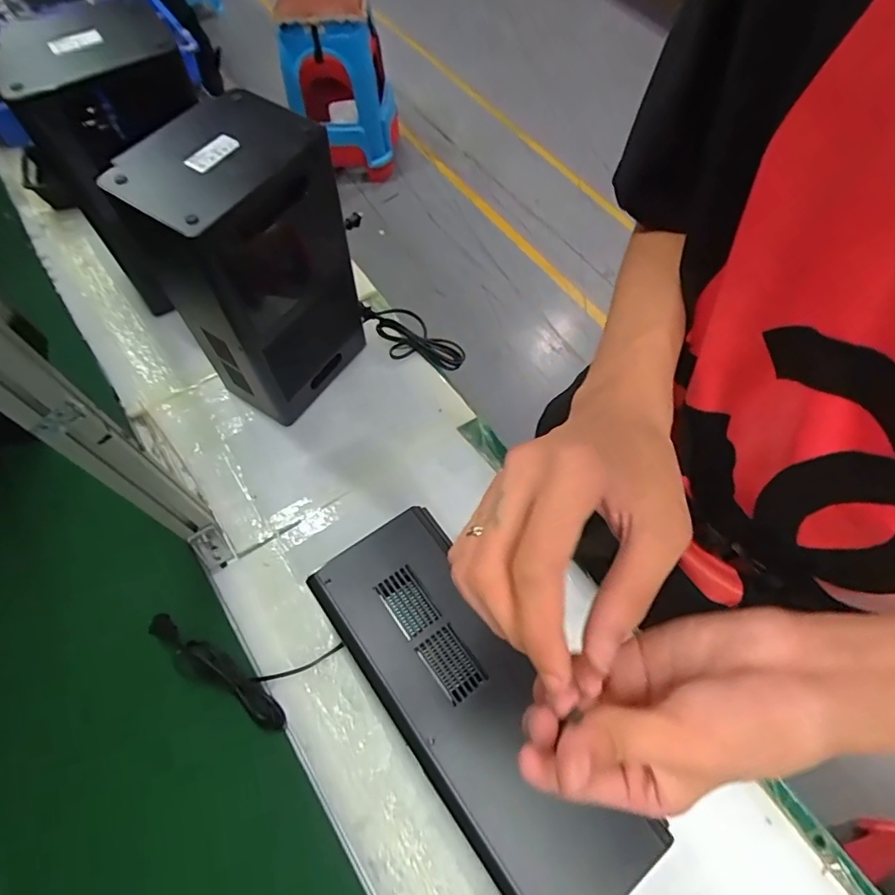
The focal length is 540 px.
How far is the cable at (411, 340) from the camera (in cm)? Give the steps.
Endpoints: (361, 303), (454, 371)
Real size ≈ 18.1 cm
Size in pixels = sqrt((454 - 361)^2 + (371 - 303)^2) = 115 px
Depth = focal length * real size / size in pixels = 540 * 18.1 / 115 = 85.0 cm
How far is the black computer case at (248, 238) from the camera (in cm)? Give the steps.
Endpoints: (182, 114), (342, 370)
Real size ≈ 38.2 cm
Size in pixels = sqrt((342 - 182)^2 + (370 - 114)^2) = 302 px
Depth = focal length * real size / size in pixels = 540 * 38.2 / 302 = 68.3 cm
